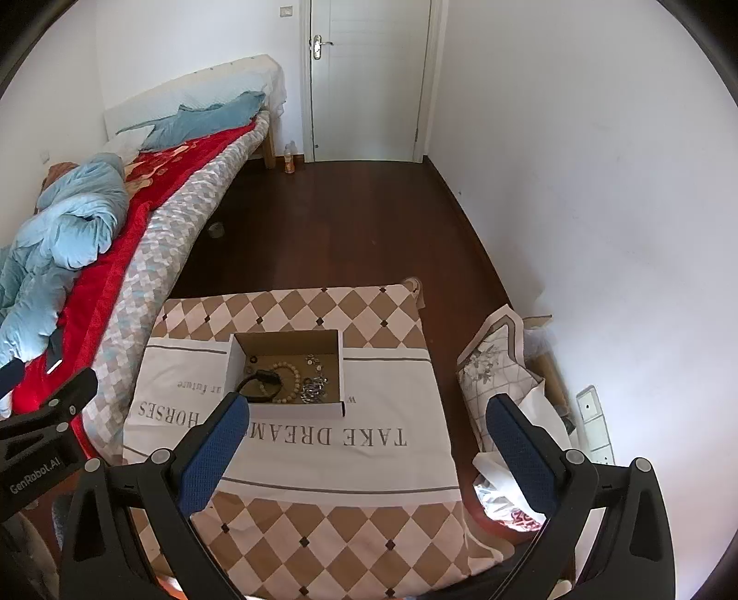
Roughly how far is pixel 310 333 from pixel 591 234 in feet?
2.53

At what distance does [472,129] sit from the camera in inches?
47.49

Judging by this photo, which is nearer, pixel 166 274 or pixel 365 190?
pixel 166 274

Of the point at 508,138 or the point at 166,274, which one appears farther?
the point at 508,138

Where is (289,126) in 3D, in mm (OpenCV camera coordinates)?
(-573, -1391, 1734)

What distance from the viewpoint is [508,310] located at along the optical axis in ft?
2.39

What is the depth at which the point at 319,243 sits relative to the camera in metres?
1.38

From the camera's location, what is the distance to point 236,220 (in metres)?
1.50

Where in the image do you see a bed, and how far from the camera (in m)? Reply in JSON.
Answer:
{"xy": [152, 245], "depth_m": 0.639}

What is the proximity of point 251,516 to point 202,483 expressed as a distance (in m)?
0.37

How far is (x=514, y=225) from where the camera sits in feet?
3.28

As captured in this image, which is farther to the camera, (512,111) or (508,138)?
(508,138)

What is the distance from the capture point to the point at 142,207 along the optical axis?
660 millimetres

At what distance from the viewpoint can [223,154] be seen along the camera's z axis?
104.2 centimetres

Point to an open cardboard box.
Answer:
[336,363]

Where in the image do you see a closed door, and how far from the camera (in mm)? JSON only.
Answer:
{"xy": [369, 79], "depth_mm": 1478}

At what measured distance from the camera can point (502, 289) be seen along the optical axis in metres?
1.14

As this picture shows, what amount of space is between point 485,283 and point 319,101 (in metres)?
1.67

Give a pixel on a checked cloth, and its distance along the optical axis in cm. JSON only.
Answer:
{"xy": [323, 522], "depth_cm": 32.1}

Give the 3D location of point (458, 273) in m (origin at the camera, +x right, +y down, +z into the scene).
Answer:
(0.437, -0.189, 1.298)

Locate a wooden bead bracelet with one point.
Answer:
(289, 366)

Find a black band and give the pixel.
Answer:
[260, 386]

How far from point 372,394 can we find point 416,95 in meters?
2.08
